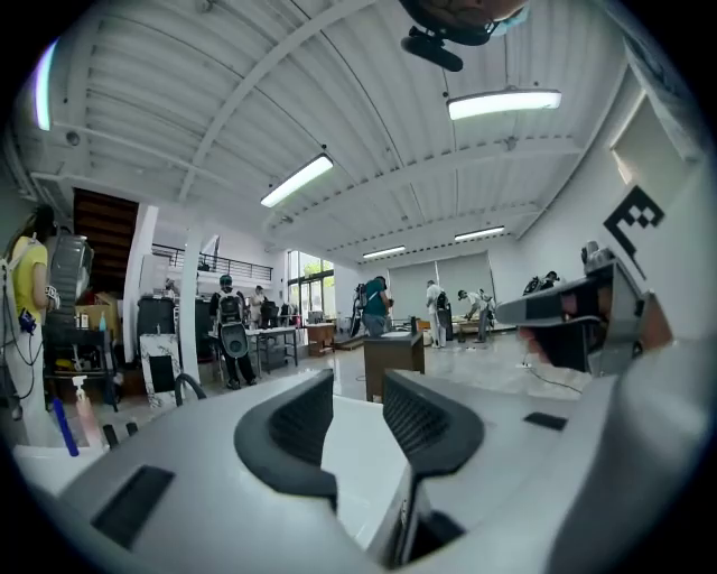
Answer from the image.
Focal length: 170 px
Depth of point (313, 330) from the viewer in centimeters? Digits only. -> 405
Is point (231, 215) nearer the camera than point (417, 233) is? Return a boolean. -> True
Camera distance of point (253, 167) in centimeters? Digits only. -> 176
closest to cam between point (447, 261) and point (288, 354)? -> point (288, 354)
For this image, determine the depth of point (375, 314). Measure in centimeters. Digits only. -> 248
How much distance lies between point (231, 215) and point (375, 314), point to point in centimeters? Digits only. -> 314
